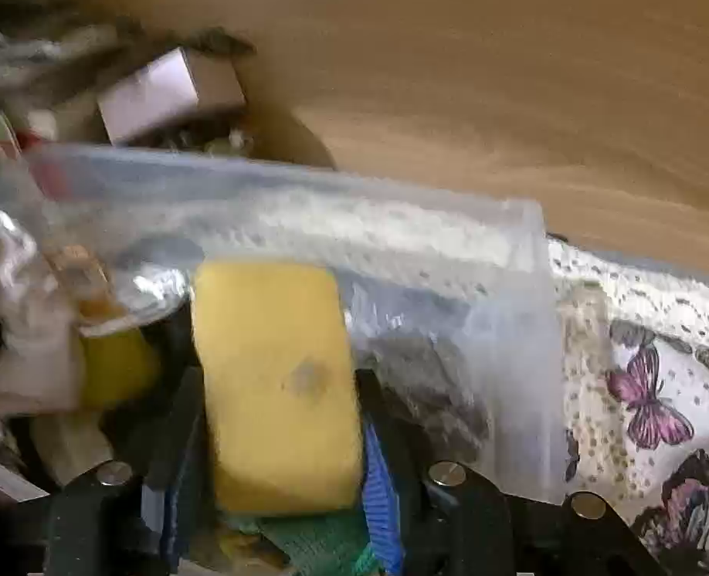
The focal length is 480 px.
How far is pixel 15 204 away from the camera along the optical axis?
20.6cm

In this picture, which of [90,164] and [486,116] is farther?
[486,116]

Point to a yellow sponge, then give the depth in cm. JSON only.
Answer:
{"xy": [278, 383], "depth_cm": 10.6}

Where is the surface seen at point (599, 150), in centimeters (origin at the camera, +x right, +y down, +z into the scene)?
(17.1, -9.0, 28.6)

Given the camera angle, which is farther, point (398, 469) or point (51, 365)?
point (51, 365)

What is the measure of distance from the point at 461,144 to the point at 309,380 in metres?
0.25

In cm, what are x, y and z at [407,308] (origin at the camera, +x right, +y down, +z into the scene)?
(2.7, 1.0, 24.0)

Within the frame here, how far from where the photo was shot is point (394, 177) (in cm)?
33.7

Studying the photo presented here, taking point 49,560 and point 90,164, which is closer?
point 49,560

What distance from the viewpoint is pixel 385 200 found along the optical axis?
199 millimetres

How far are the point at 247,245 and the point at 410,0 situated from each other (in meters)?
0.18

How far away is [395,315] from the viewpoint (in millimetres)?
236

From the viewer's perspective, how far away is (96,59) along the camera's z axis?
0.24 m

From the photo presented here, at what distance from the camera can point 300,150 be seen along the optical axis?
1.106 ft

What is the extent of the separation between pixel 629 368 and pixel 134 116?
1.022 ft

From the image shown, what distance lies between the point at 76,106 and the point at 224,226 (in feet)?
0.41

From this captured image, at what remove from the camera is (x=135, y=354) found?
0.519 feet

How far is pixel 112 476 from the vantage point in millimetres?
72
